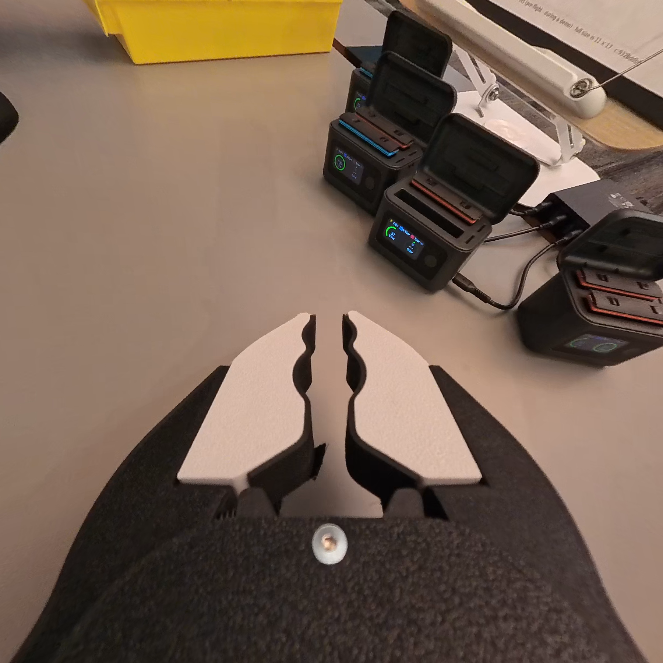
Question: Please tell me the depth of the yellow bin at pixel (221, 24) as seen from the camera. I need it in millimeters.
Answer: I'd say 344 millimeters.

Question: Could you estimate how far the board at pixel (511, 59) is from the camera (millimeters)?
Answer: It's 242 millimeters away.

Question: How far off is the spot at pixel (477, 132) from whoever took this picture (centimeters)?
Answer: Depth: 20.0 centimeters.

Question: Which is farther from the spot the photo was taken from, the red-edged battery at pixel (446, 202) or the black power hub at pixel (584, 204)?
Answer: The black power hub is further.

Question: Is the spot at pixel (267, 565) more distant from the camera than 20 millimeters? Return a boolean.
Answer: True

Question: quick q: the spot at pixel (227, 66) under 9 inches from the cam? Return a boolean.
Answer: False

